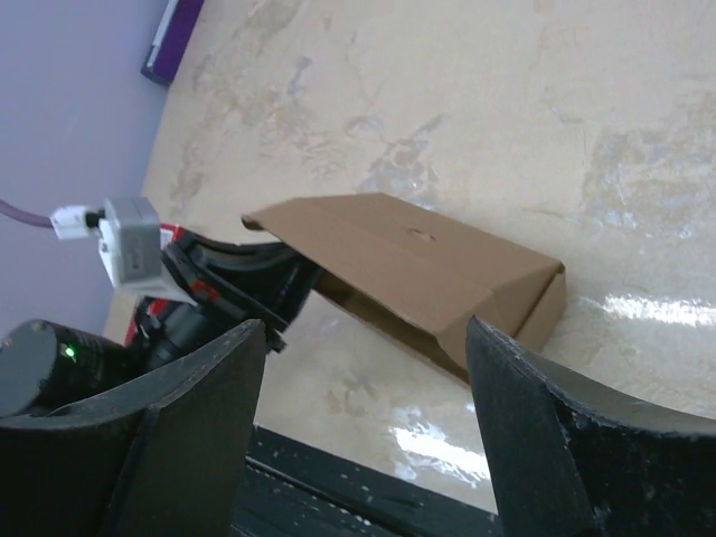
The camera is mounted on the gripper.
**what depth is pixel <677, 19> at
No need to be exact.**
Somewhere near 326 millimeters.

**Tell me the distance from the camera to pixel <417, 105>. No need to be exact.**
It's about 450 millimeters away.

**Which one is closer to the lens, pixel <284, 304> or pixel <453, 272>, in this image?**
Pixel <453, 272> is nearer the lens.

**Guess how far pixel <546, 135> is from the lens. No need to be exact.**
Looks like 364 millimeters.

**Pixel <382, 238> is how far from the camera? No need to be exact.**
Close to 278 millimeters.

**Compute the depth of pixel <448, 386> in camera coordinates. No need to be exact.**
I'd estimate 364 millimeters.

